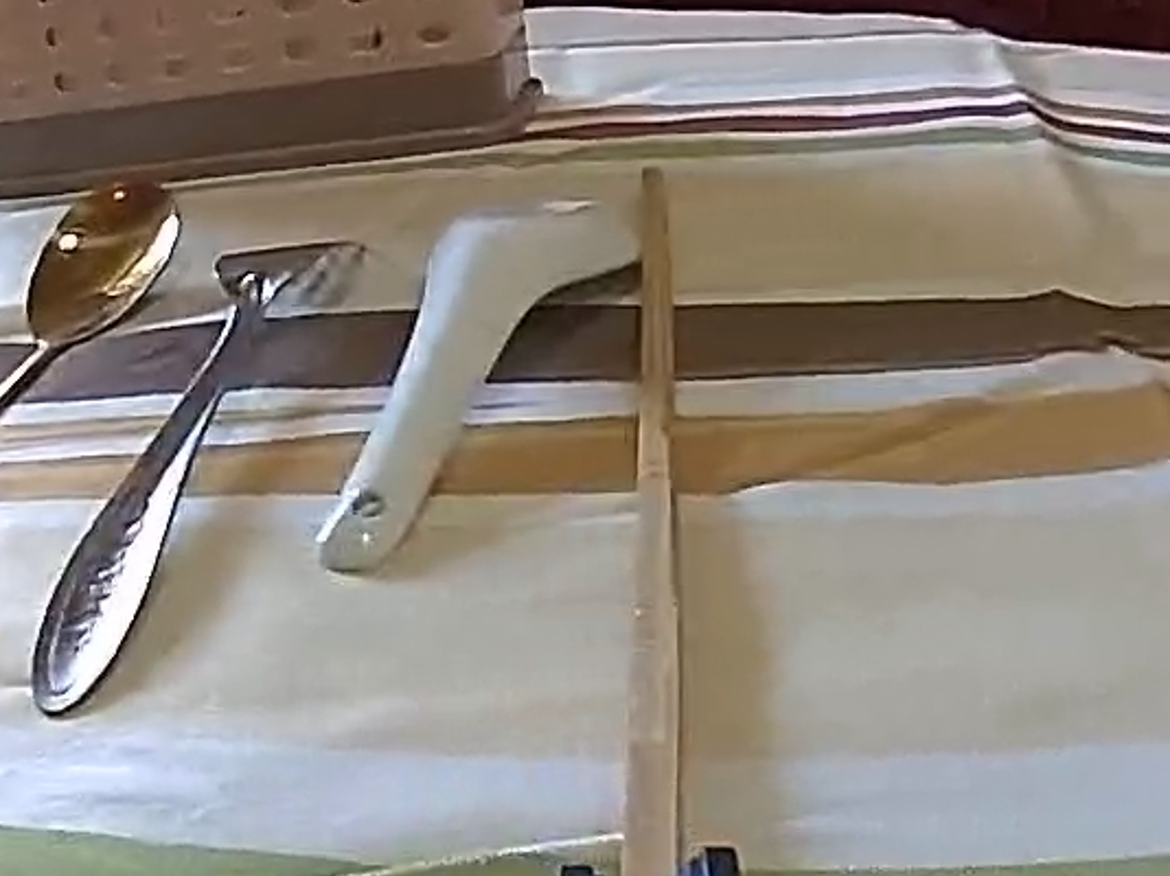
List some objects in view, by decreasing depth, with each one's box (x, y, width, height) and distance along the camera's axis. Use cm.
white ceramic spoon: [318, 201, 320, 373]; 23.7 cm
silver fork: [31, 243, 333, 471]; 18.4 cm

